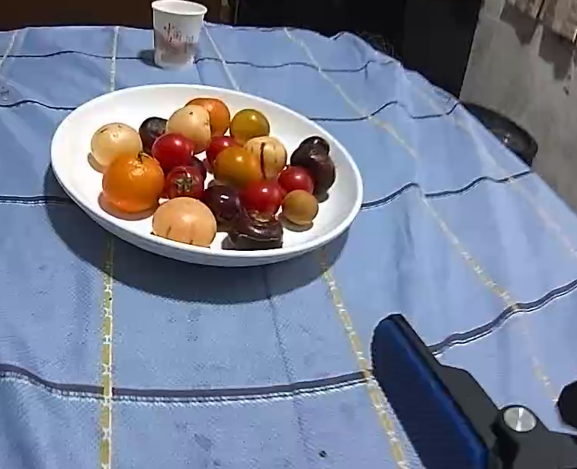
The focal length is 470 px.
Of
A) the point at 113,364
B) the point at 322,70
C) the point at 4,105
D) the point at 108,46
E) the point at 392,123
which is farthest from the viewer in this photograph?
the point at 322,70

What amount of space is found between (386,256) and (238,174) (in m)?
0.137

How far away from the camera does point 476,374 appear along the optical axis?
0.992 feet

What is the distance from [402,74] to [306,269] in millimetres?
498

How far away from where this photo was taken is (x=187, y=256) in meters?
0.287

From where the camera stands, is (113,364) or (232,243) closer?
(113,364)

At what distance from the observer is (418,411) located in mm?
91

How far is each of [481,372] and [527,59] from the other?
1.648 meters

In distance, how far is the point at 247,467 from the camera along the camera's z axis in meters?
0.221

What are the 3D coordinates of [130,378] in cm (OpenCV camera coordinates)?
(-8.4, 8.2, 24.1)

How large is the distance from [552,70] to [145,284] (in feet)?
5.569

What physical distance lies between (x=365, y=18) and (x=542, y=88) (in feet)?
2.386

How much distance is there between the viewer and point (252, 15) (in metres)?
1.335

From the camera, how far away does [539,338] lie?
33.9cm

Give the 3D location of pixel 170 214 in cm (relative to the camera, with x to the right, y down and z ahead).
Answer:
(-7.5, -1.2, 29.3)

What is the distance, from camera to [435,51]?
1.655 m

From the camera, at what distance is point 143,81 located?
53.1 cm

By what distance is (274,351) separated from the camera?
0.283m

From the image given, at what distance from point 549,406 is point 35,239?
39.1 cm

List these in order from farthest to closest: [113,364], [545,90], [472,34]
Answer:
[472,34] → [545,90] → [113,364]

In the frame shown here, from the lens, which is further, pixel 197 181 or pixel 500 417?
pixel 197 181

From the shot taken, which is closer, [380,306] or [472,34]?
[380,306]

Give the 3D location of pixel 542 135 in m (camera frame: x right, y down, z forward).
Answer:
(0.982, -0.336, 1.566)
